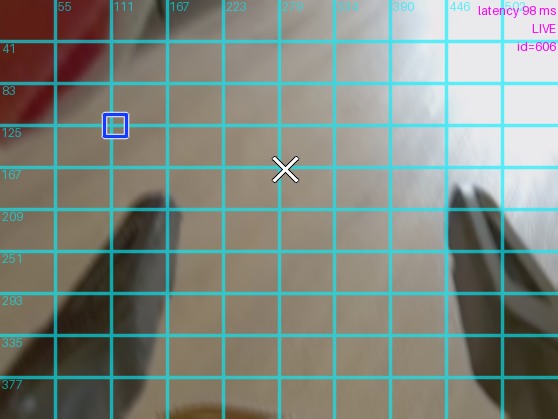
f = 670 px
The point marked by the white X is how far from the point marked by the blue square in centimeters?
42.0
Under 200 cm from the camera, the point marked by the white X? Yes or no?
yes
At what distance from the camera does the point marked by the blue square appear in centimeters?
138.9
